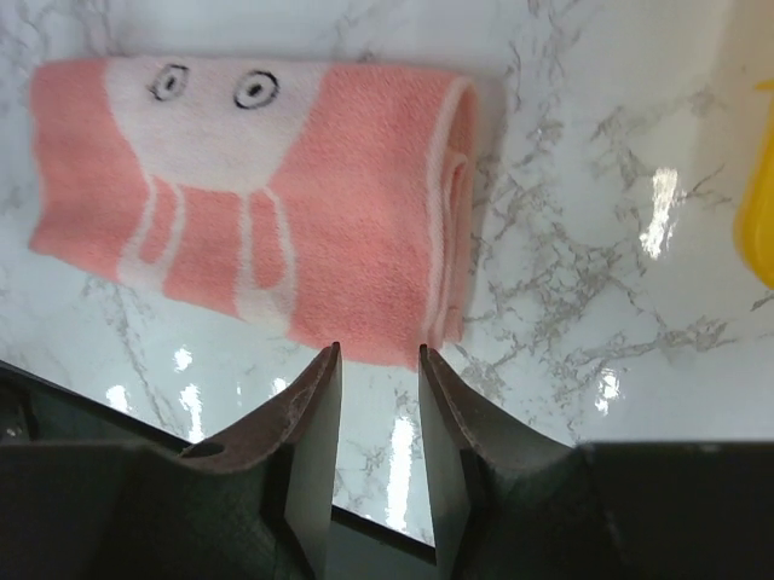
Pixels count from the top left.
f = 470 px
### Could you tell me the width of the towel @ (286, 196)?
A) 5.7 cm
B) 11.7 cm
B

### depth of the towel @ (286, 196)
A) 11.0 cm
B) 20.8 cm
B

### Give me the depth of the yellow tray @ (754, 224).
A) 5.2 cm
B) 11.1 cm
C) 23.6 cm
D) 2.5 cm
B

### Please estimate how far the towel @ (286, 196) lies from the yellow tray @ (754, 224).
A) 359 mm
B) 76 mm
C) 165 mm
C

